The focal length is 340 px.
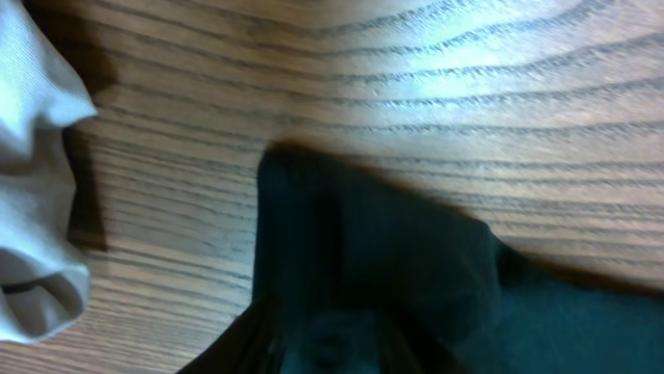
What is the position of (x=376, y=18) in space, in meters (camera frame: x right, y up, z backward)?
(0.013, 0.050, -0.099)

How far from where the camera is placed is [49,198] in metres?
0.099

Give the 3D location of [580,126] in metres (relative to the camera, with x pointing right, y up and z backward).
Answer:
(0.081, 0.020, -0.110)

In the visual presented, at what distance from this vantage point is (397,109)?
109 millimetres

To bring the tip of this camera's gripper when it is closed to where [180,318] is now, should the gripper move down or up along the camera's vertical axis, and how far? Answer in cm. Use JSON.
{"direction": "down", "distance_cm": 2.3}

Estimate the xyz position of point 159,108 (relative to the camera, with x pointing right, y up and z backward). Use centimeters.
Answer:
(-5.7, 2.6, -11.0)

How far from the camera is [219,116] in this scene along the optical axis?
0.111 metres

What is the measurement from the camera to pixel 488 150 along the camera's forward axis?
0.373 feet

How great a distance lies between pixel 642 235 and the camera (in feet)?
0.409

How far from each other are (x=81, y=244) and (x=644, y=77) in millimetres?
205

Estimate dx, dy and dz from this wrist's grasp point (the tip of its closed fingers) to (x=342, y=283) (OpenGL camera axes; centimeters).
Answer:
(0.5, -0.2, -3.0)

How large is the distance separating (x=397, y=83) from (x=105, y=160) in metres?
0.104

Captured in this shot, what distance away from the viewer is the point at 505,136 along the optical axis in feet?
0.367

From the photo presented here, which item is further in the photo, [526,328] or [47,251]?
[526,328]

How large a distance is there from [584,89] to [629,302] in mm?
91

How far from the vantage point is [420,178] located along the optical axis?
0.387 feet

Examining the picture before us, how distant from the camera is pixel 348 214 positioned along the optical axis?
4.74 inches

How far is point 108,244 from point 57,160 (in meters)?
0.039

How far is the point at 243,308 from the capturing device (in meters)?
0.142

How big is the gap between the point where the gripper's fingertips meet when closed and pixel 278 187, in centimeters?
4.5

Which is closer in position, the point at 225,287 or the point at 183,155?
the point at 183,155

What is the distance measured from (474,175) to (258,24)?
8.6 cm

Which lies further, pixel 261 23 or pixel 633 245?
pixel 633 245

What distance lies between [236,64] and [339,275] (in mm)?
81

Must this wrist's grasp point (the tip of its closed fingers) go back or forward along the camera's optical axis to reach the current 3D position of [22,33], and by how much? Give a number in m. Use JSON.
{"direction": "back", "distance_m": 0.019}
